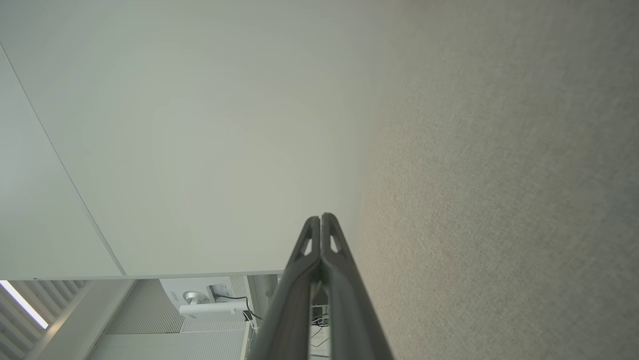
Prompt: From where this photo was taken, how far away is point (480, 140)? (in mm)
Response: 171 mm

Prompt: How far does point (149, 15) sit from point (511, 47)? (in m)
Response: 0.601 m

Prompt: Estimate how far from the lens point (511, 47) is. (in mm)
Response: 144 mm

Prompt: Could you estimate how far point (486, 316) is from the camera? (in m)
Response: 0.174 m

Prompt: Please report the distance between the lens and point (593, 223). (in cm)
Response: 11.0 cm

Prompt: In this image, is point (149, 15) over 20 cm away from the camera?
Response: yep

